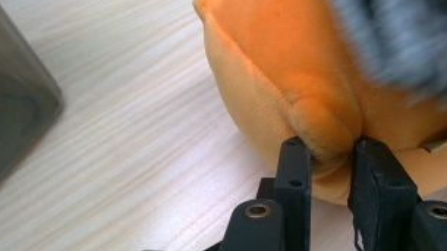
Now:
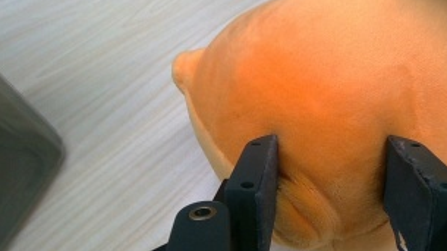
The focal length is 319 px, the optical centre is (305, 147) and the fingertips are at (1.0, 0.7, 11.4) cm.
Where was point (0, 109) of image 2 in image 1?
[11, 56]
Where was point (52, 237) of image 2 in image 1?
[41, 183]
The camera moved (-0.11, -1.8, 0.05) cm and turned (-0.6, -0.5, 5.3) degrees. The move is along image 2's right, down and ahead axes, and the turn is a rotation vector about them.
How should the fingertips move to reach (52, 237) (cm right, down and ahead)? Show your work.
In image 1: (41, 183)
Lens distortion: small
Corrected for the turn = (41, 183) rotated by (0.6, 0.5, -5.3) degrees = (50, 203)
Disparity in y = 203 - 237 = -34 px
Pixels from centre = 203 - 147 = 56 px
Depth = (focal length × move down - pixels from centre × move ahead) / disparity = (319 × (-1.8) - 56 × 0.05) / (-34) = (-574.2 - 2.8) / (-34) = -577 / (-34) = 17.0 cm
Right of the camera = (x - centre x) × depth / focal length = (52 - 305) × 17.0 / 319 = -13.5 cm
Down from the camera = (y - centre y) × depth / focal length = (237 - 147) × 17.0 / 319 = 4.8 cm
From the fingertips = (right, down, depth) - fingertips = (-13.5, 4.8, 17.0) - (1.0, 0.7, 11.4) = (-14.5, 4.1, 5.6) cm
Would the fingertips close on that exact spot? no
